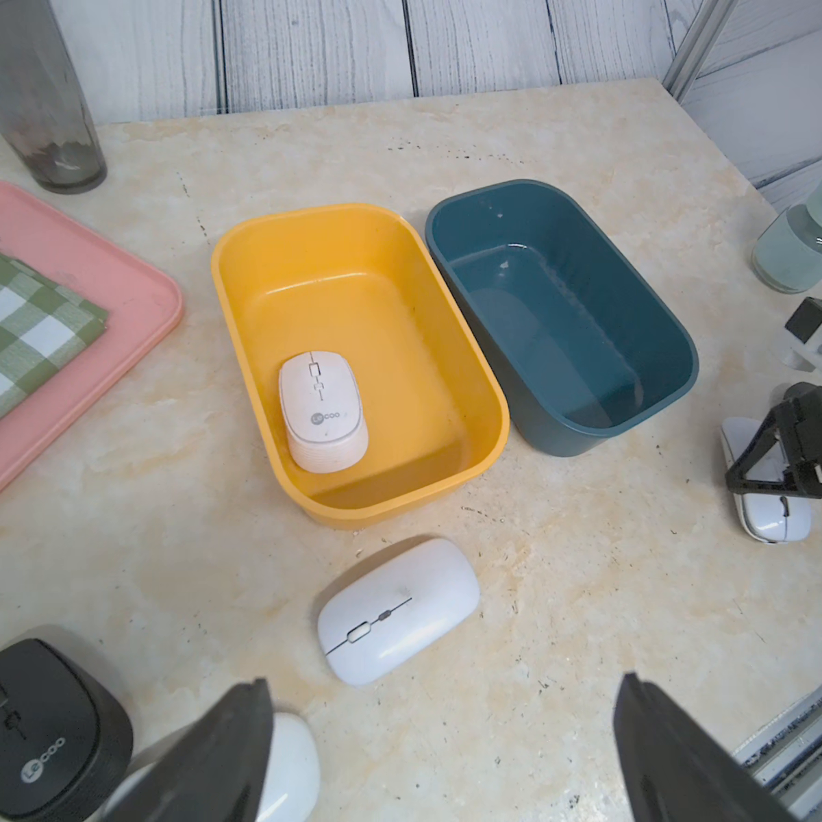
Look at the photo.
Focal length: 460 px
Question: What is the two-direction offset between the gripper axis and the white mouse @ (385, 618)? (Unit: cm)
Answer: left by 2.7 cm / down by 13.8 cm

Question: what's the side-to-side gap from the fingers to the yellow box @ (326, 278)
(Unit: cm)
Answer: left by 9.1 cm

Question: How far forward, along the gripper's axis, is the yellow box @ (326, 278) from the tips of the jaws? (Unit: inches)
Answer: 14.3 in

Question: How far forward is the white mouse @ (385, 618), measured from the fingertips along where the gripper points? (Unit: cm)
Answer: 14.3 cm

